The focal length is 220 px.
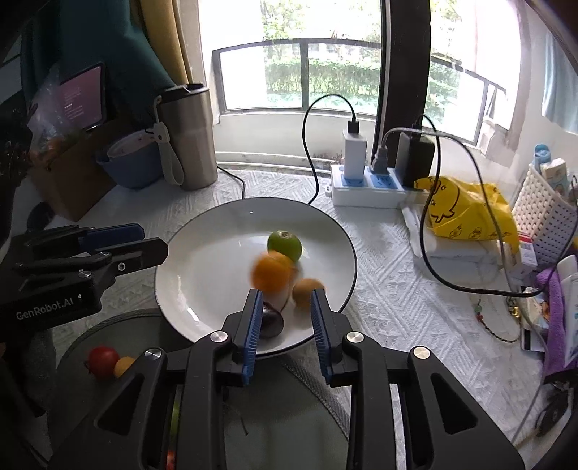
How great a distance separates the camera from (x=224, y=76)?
1.516 metres

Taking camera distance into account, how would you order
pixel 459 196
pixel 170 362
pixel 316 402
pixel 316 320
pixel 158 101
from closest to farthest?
pixel 170 362 < pixel 316 320 < pixel 316 402 < pixel 459 196 < pixel 158 101

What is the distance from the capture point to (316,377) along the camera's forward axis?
13.6 centimetres

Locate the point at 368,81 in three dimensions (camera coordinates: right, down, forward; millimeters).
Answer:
(639, -1200, 1333)

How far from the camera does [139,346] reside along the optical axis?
0.488 feet

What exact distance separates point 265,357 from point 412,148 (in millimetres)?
265

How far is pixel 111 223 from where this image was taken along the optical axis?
27.9 centimetres

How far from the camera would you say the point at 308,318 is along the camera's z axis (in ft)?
0.522

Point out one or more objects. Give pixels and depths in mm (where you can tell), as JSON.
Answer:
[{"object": "blue bowl", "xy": [134, 170], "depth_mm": 305}, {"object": "dark plum", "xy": [271, 320], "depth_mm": 144}, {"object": "small tan fruit", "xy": [306, 291]}, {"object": "red fruit", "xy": [103, 360]}, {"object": "power strip", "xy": [369, 184], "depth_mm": 268}, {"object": "white plate", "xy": [217, 253], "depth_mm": 223}]

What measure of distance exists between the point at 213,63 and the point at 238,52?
0.796ft

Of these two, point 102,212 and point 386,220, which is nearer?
point 386,220

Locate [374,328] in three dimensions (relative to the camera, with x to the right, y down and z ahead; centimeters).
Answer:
(7.3, 7.5, 16.0)

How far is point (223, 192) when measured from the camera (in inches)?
12.64

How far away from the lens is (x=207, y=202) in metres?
0.304

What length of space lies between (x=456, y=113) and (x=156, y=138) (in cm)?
209.4

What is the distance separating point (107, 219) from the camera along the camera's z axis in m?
0.287

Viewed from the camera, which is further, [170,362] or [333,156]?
[333,156]

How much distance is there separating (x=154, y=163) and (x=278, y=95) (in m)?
1.635
